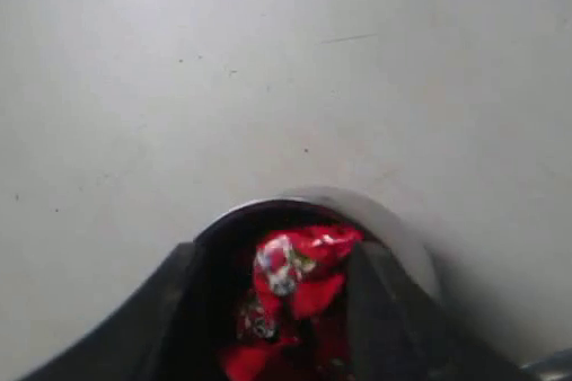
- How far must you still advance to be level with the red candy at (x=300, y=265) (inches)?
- About 0.7 inches, forward only.
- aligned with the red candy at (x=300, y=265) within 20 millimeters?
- yes
